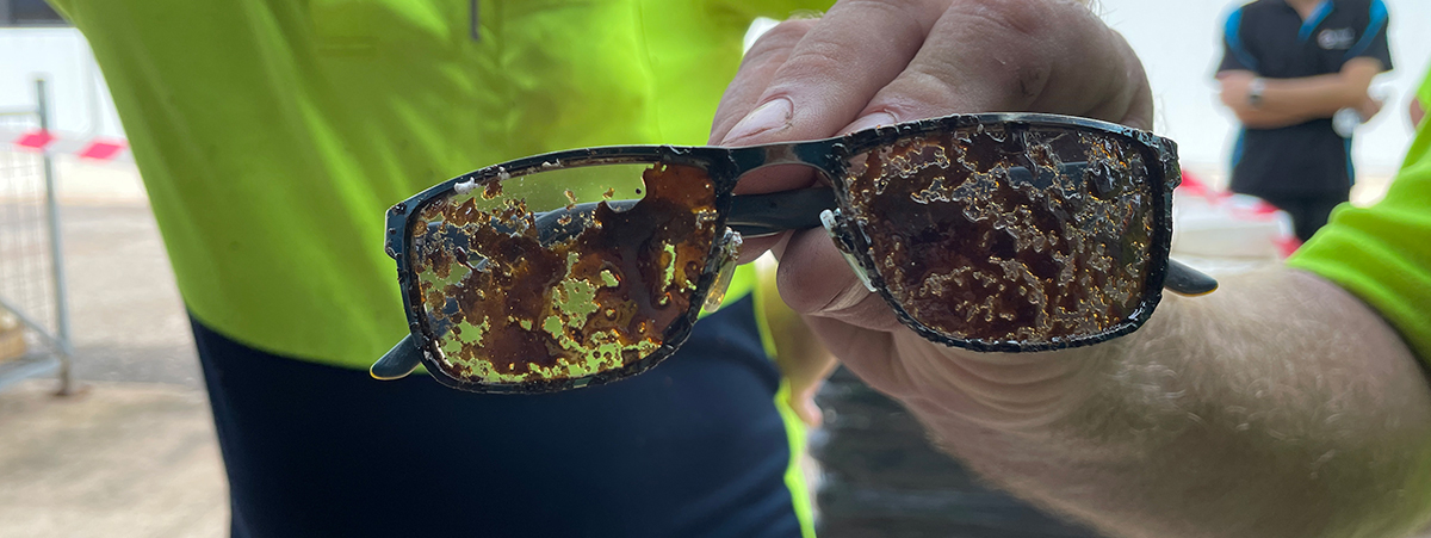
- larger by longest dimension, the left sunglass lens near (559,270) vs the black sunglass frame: black sunglass frame
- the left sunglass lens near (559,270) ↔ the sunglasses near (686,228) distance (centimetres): 2.4
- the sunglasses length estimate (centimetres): 13.8
